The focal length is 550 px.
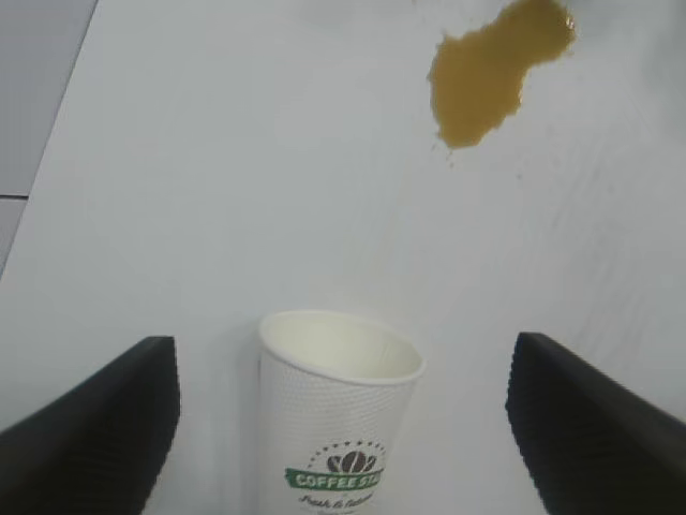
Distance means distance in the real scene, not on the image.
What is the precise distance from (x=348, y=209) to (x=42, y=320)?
254 millimetres

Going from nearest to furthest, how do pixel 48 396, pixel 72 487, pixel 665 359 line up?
pixel 72 487 < pixel 665 359 < pixel 48 396

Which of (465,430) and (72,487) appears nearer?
(72,487)

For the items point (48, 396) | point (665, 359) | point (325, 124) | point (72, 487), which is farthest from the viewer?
point (48, 396)

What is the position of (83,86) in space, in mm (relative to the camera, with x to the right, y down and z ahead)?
(-197, -116, 412)

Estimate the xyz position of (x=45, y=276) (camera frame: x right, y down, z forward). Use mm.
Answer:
(-230, 25, 422)

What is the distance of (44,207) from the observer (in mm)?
422

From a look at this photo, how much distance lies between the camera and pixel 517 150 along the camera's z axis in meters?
0.337

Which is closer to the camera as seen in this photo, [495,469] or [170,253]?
[495,469]

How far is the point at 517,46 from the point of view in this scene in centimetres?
33.7

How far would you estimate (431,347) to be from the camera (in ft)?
1.151

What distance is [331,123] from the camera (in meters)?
0.363

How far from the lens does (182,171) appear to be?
0.393m

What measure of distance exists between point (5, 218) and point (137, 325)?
0.439ft

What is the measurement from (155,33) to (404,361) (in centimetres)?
28.8

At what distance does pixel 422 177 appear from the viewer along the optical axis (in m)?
0.351

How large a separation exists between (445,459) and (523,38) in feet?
0.866

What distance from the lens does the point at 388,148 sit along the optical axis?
1.166 feet

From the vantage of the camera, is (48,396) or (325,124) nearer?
(325,124)

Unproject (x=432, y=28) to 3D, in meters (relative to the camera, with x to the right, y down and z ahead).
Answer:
(0.052, -0.135, 0.351)

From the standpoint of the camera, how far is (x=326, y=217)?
367 millimetres

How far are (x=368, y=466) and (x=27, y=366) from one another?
306mm

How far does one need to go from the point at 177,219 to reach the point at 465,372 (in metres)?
0.223
